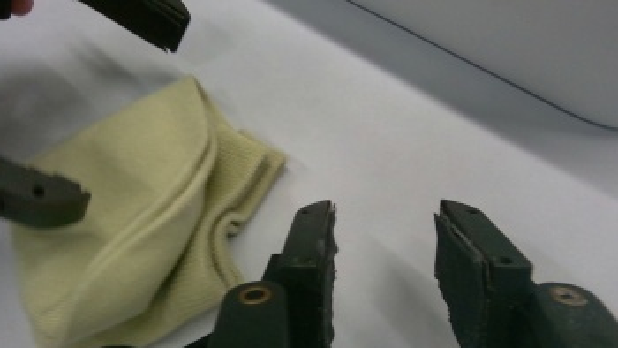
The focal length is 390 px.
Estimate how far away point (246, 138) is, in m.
0.15
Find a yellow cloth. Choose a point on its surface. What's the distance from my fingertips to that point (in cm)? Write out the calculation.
Where the fingertips would meet: pixel (382, 232), depth ≈ 11.2 cm
Yellow cloth: pixel (126, 271), depth ≈ 10.9 cm
Forward = object depth - fingertip depth = 10.9 - 11.2 = -0.3 cm
Right of the fingertips ≈ -7.4 cm
Down from the fingertips ≈ 1.1 cm
Straight-line distance = √(forward² + right² + down²) = √((-0.3)² + (-7.4)² + 1.1²) = 7.5 cm
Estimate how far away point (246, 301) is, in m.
0.07
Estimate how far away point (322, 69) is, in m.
0.19
